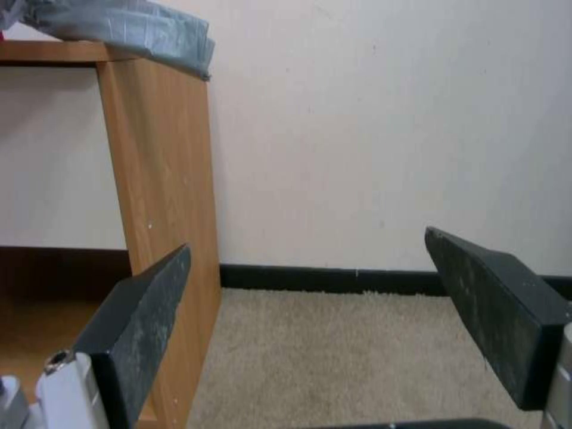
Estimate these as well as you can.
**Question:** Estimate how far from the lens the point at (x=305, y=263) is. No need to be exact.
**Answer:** About 77 centimetres

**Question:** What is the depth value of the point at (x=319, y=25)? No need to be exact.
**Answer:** About 58 centimetres

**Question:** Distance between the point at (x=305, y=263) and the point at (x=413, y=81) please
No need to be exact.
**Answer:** About 41 centimetres

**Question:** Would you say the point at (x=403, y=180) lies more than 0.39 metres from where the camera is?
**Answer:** Yes

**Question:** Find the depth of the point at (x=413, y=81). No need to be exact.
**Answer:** About 62 centimetres

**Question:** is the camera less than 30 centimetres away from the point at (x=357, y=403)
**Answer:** No

